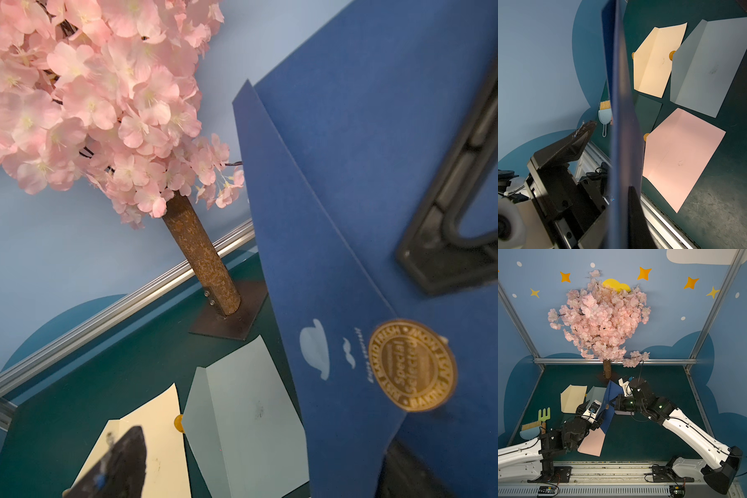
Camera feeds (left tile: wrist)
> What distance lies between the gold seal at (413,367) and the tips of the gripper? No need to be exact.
5 centimeters
